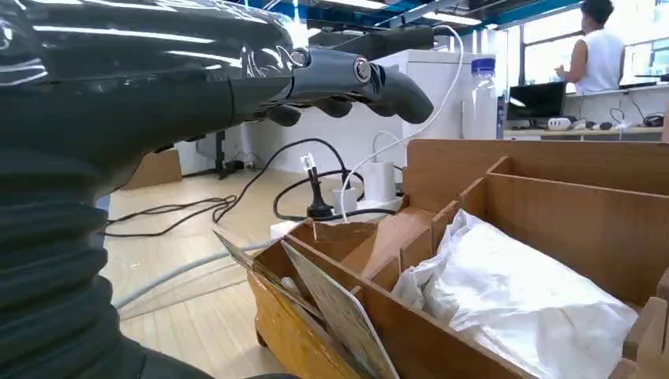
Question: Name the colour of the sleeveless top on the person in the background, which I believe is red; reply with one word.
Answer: White

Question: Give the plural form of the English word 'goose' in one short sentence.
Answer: The plural of 'goose' is 'geese'.

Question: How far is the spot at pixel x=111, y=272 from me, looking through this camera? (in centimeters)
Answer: 42.9 cm

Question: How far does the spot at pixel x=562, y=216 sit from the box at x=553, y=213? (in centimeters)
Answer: 0.4 cm

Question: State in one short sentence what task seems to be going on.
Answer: A robot hand seems to be reaching over a wooden organizer, perhaps to pick up or place an item.

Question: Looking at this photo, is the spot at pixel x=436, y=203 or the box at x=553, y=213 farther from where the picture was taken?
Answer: The spot at pixel x=436, y=203

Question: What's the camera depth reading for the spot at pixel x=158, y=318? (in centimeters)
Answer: 29.8 cm

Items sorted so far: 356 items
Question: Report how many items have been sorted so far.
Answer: 356 items

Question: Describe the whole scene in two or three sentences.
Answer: A black robotic hand extends over a brown wooden organizer with several compartments, one holding crumpled white material. Cables and a plug lie beyond it, near a pale wood floor. In the background, a person stands by a desk with a monitor near bright windows.

